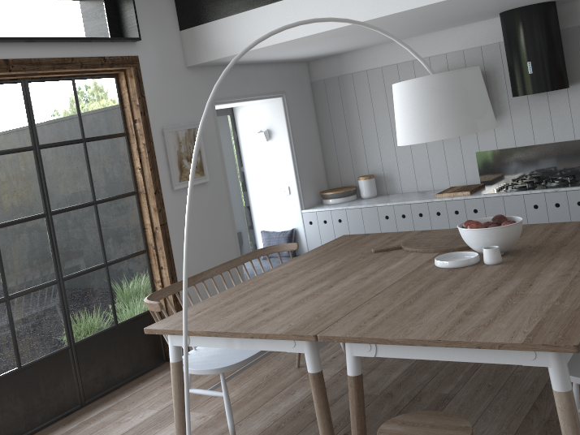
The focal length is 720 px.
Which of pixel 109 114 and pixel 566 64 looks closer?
pixel 109 114

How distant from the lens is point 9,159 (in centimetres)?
424

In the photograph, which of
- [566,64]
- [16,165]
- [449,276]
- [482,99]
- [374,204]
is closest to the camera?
[482,99]

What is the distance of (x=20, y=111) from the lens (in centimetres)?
433

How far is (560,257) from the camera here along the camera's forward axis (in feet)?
11.4

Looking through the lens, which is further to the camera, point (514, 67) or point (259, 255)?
point (514, 67)

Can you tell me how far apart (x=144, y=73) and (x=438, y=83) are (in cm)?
260

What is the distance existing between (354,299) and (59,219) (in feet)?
7.21

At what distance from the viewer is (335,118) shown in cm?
705

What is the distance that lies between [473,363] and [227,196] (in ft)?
7.71

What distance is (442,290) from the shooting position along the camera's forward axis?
3.24 m

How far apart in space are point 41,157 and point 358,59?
3.43 m

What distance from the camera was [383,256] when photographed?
415 centimetres

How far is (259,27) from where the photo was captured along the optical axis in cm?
508

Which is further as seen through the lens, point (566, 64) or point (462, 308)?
point (566, 64)

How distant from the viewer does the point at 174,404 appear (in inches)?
135

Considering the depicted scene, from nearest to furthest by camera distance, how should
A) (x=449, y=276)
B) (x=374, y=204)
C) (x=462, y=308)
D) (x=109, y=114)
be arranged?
1. (x=462, y=308)
2. (x=449, y=276)
3. (x=109, y=114)
4. (x=374, y=204)

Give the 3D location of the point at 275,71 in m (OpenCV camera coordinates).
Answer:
(-0.13, -1.35, 6.58)

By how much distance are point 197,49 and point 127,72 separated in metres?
0.65

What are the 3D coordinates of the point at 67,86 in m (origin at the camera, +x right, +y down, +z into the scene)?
(-1.50, -0.88, 4.66)

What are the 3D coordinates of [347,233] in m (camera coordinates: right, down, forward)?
(0.51, 0.14, 6.58)

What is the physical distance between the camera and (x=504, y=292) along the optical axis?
120 inches

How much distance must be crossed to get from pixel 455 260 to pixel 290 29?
2108 mm
